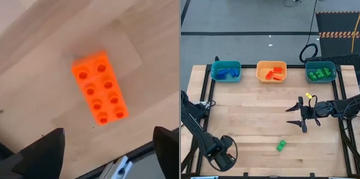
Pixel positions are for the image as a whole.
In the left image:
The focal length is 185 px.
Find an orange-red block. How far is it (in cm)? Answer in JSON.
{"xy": [100, 87], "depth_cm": 16.5}
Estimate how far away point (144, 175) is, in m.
0.26
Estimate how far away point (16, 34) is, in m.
0.16
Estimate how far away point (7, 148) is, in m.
0.22
